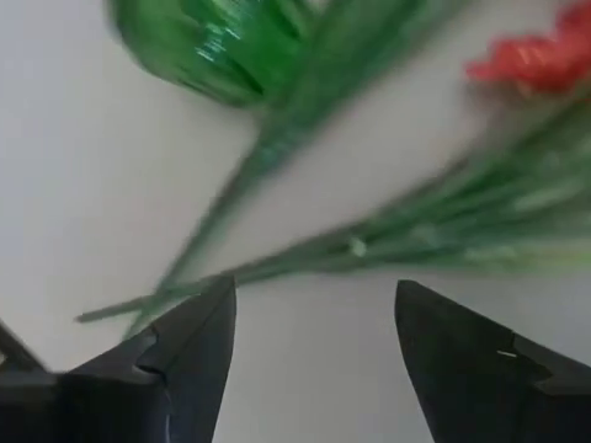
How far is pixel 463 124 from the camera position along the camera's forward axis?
142mm

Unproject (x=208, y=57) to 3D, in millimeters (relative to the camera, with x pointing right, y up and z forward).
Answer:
(-29, 55, 132)

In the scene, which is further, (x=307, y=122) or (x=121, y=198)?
(x=121, y=198)

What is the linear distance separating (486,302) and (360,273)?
4.6cm

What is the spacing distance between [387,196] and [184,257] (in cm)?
9.6

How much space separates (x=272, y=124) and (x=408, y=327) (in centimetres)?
9.9

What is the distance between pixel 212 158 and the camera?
175mm

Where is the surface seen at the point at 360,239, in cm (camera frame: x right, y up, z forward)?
(2.5, -0.7, 15.4)

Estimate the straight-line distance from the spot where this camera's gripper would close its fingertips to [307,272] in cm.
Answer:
5.5

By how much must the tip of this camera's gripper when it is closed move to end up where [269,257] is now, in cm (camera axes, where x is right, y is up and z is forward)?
(-1.8, 0.4, 6.0)

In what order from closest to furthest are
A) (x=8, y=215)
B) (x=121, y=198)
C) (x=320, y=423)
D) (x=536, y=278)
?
(x=536, y=278) → (x=320, y=423) → (x=121, y=198) → (x=8, y=215)

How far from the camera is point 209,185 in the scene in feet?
0.580

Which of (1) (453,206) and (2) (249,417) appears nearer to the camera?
(1) (453,206)

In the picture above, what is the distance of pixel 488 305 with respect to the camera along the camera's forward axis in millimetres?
143

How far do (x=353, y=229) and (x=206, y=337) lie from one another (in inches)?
3.70

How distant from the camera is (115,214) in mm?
195

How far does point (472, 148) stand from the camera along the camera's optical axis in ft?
0.466

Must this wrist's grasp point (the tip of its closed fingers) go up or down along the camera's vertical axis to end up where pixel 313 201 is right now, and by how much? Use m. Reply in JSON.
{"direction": "up", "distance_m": 0.027}

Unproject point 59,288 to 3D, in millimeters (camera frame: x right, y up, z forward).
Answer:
(-129, -37, 212)

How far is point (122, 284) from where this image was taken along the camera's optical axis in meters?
0.197

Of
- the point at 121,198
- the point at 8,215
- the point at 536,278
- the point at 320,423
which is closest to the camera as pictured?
the point at 536,278

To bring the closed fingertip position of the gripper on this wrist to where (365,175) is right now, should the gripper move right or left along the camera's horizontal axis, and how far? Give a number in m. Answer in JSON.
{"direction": "right", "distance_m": 0.020}

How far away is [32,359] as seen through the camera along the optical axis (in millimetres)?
225

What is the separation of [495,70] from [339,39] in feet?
0.173

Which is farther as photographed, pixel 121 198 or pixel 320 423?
pixel 121 198

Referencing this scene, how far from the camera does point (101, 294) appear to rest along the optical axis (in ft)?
0.663

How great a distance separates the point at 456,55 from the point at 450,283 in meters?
0.081
